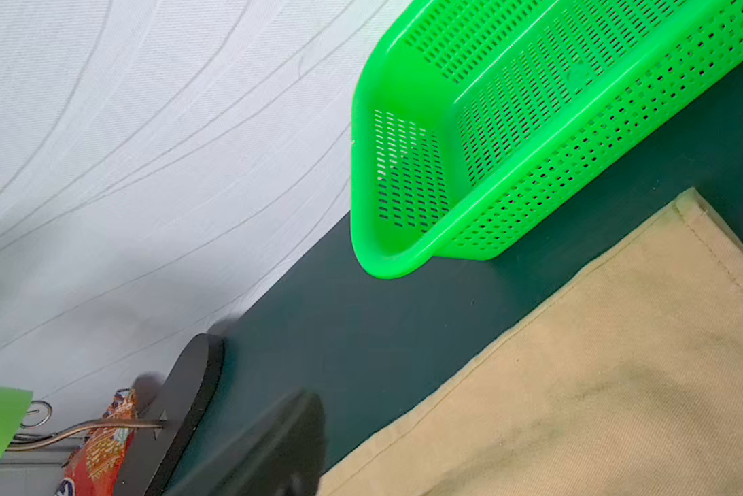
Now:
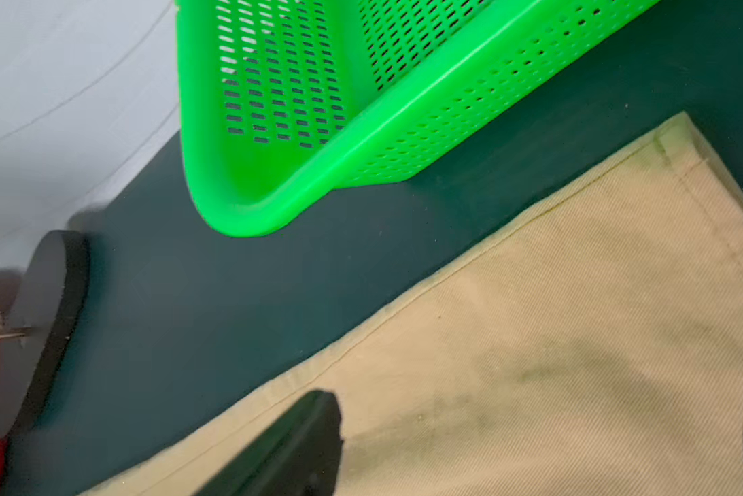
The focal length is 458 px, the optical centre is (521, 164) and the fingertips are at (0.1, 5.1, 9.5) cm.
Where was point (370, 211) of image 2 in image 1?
[462, 289]
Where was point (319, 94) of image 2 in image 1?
[433, 198]
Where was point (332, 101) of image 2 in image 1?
[441, 204]
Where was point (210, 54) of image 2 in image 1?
[371, 168]
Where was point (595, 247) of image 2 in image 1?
[635, 288]
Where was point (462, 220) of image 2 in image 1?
[535, 285]
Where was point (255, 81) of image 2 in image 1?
[396, 187]
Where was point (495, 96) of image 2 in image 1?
[561, 183]
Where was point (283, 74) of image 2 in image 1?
[412, 184]
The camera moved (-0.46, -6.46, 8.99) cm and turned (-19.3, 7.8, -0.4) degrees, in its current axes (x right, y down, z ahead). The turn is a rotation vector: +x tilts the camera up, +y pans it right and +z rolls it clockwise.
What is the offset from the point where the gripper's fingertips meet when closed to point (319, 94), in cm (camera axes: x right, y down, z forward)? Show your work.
Match in image 1: (433, 198)
Lens distortion: small, but non-square pixels can throw off triangulation
Estimated depth ≈ 29.2 cm
Right of the camera ≈ -12.9 cm
Down from the camera ≈ -4.2 cm
From the fingertips = (right, down, depth) - fingertips = (-12.9, -4.2, 29.2) - (0.1, 5.1, 9.5) = (-13.0, -9.3, 19.7) cm
Between the fingers? no
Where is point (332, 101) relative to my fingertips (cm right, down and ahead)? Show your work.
Match in image 1: (441, 204)
Lens distortion: small, but non-square pixels can throw off triangulation
Estimated depth ≈ 29.6 cm
Right of the camera ≈ -12.3 cm
Down from the camera ≈ -3.9 cm
From the fingertips = (right, down, depth) - fingertips = (-12.3, -3.9, 29.6) - (0.1, 5.1, 9.5) = (-12.4, -9.0, 20.1) cm
Between the fingers? no
